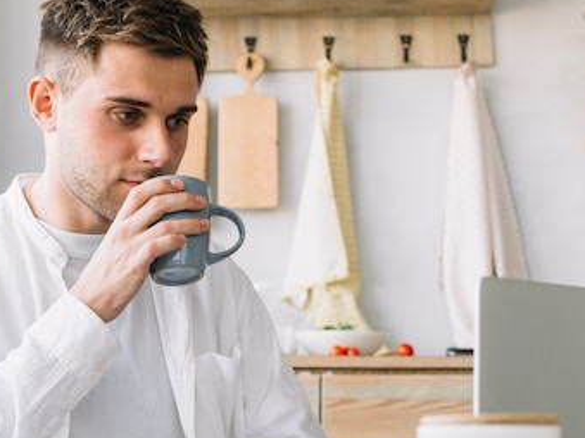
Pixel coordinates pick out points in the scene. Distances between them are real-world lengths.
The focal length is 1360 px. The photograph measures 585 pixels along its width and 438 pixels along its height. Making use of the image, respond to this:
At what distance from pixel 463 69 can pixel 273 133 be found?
1.63ft

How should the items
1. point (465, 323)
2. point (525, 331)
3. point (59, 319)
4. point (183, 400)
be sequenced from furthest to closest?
1. point (465, 323)
2. point (183, 400)
3. point (59, 319)
4. point (525, 331)

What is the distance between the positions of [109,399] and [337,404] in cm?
123

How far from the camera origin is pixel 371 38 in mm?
3462

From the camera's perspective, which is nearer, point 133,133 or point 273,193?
point 133,133

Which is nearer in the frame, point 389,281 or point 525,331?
point 525,331

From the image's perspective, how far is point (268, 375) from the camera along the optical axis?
73.7 inches

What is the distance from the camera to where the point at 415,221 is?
3.41 metres

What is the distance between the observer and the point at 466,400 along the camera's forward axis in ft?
9.36

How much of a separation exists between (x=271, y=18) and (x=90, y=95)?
1799 mm

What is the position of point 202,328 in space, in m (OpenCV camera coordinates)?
(-0.12, 0.15, 1.83)

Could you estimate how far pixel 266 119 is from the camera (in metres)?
3.42

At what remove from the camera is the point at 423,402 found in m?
2.86

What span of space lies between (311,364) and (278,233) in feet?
2.05

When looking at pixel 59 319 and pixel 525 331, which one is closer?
pixel 525 331

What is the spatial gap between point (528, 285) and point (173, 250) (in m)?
0.57

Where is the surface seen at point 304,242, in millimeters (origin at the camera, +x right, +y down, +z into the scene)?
(30, 57, 3332)

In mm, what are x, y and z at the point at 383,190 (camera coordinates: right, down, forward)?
(231, -72, 3429)

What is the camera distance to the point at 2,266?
1722 mm

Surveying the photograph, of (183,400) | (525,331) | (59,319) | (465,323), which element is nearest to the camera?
(525,331)

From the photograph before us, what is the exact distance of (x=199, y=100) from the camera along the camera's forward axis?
3.41 m

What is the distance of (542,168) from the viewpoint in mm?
3401

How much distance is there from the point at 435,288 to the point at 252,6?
0.84 m
